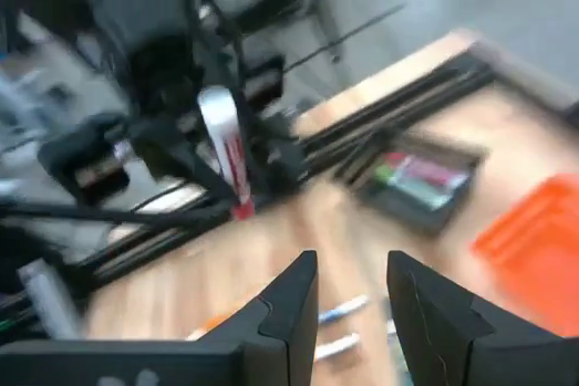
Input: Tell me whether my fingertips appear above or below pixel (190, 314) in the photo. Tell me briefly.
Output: In the photo, the fingertips are above pixel (190, 314).
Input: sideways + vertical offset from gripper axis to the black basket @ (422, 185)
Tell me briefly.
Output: It's 11.5 cm right and 8.0 cm down.
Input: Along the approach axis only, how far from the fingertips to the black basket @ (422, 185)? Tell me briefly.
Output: It's 32.0 cm.
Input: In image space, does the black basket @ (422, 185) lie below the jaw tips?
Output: No.
